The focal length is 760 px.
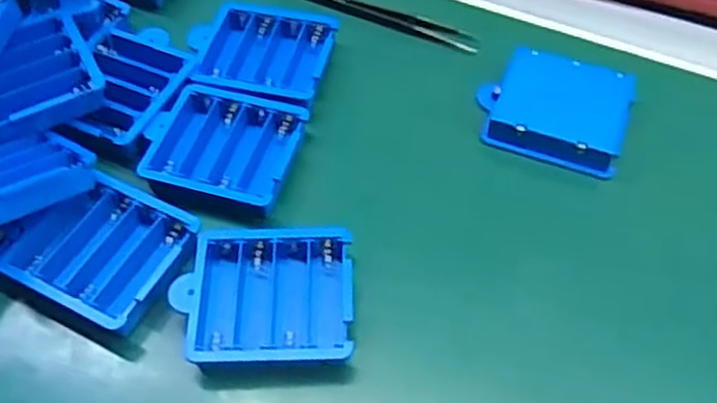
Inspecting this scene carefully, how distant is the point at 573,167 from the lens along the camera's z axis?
0.379 m

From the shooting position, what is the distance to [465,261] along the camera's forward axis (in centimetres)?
35.4

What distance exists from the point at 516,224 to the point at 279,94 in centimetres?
13.9

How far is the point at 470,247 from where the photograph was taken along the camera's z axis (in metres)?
0.358

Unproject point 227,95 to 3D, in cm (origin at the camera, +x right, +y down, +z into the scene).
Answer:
(-6.8, -5.5, 39.5)

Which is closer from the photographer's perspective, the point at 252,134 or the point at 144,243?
the point at 144,243

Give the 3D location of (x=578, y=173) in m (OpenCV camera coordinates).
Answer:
(0.110, -0.014, 0.379)

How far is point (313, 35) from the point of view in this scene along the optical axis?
16.72 inches

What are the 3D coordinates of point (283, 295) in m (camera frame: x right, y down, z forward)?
(-0.033, 0.042, 0.334)

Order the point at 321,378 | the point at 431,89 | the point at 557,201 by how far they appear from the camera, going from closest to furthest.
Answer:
the point at 321,378
the point at 557,201
the point at 431,89

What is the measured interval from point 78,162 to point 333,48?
154mm

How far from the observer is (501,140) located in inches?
15.15

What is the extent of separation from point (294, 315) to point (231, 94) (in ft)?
0.428

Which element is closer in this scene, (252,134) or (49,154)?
(49,154)

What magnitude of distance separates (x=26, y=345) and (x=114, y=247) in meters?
0.056

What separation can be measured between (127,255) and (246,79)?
0.118 m

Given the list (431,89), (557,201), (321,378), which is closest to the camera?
(321,378)

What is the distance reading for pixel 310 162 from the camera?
0.390 metres

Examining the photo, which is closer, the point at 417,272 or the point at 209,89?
the point at 417,272

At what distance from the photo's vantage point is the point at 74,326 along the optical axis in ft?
1.107

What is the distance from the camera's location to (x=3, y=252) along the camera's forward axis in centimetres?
33.9

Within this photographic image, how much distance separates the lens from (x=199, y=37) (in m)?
0.416

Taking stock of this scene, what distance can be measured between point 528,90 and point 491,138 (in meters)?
0.033
